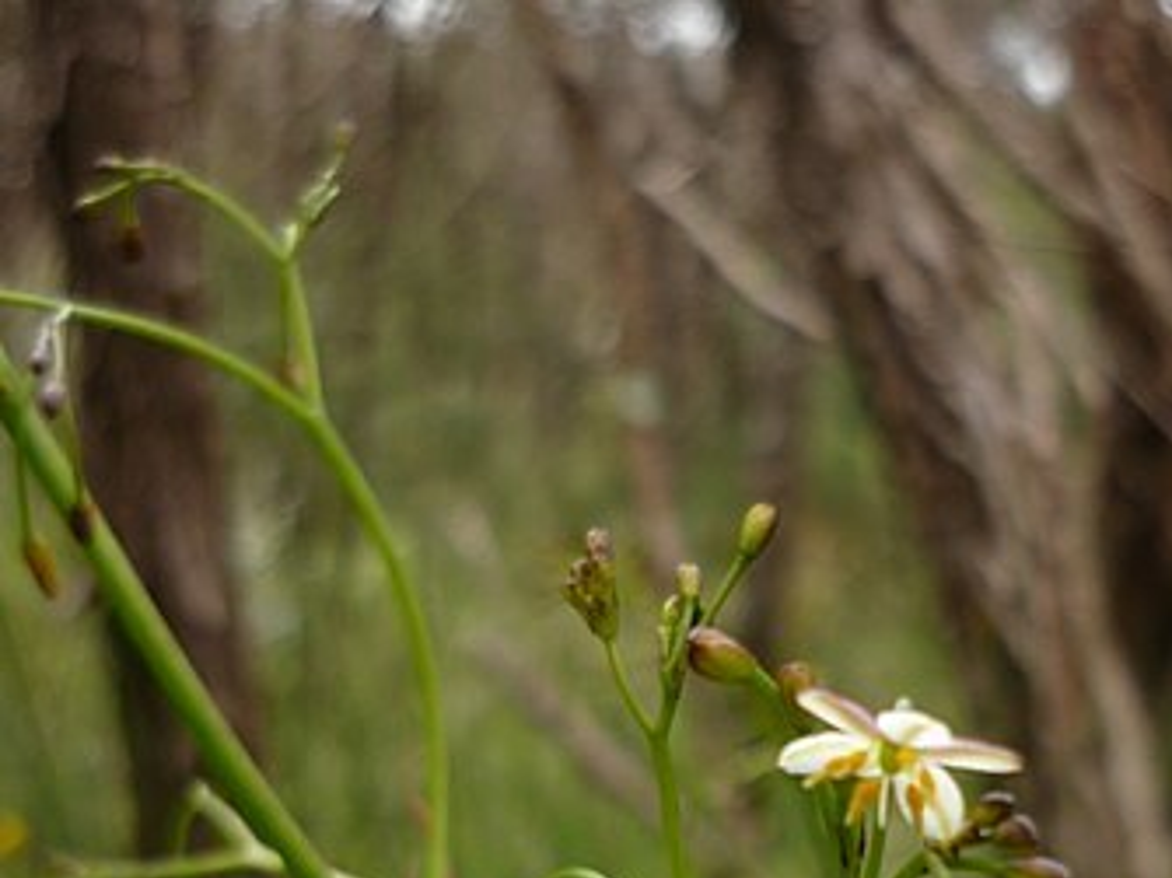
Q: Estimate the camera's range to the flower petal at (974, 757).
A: Approx. 29.8 cm
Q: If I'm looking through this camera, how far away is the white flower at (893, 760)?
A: Approx. 29.5 cm
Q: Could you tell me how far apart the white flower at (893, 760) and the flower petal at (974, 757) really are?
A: Approx. 0.7 cm
